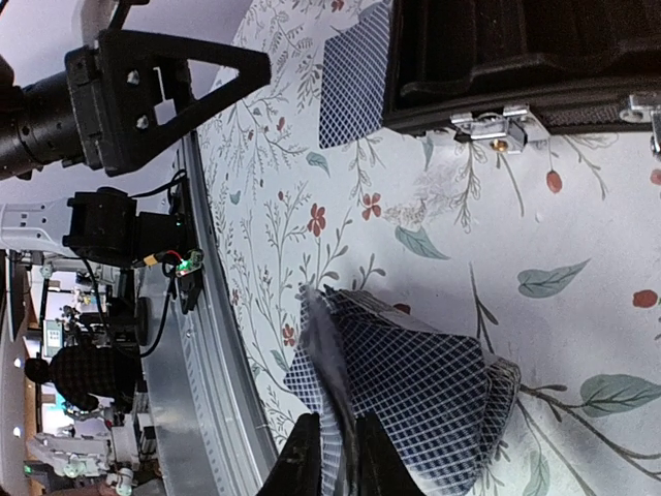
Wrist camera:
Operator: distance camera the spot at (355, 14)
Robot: I'd say 19.8 centimetres.
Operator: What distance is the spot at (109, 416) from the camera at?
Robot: The depth is 220.0 centimetres.
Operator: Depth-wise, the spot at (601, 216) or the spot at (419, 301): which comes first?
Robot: The spot at (601, 216) is closer to the camera.
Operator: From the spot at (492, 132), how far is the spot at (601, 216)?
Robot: Around 4.5 centimetres.
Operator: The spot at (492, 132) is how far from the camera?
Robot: It's 9.2 centimetres away.
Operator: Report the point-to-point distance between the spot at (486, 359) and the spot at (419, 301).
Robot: Around 4.7 centimetres, point to point.
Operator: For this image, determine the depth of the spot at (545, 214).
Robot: Approximately 10.4 centimetres.
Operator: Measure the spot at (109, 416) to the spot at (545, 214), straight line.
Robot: Roughly 311.7 centimetres.
